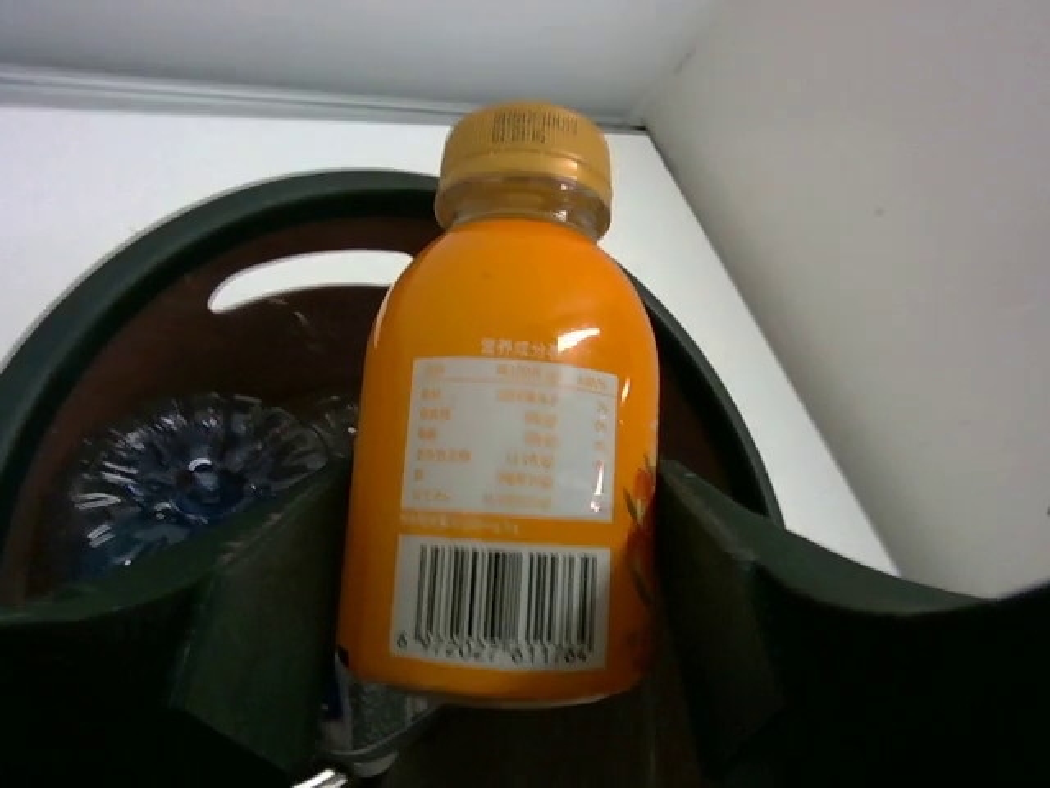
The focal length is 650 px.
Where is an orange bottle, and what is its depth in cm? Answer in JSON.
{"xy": [511, 329], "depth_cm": 11.5}
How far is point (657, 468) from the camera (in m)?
0.137
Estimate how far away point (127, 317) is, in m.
0.138
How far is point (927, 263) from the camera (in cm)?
60.9
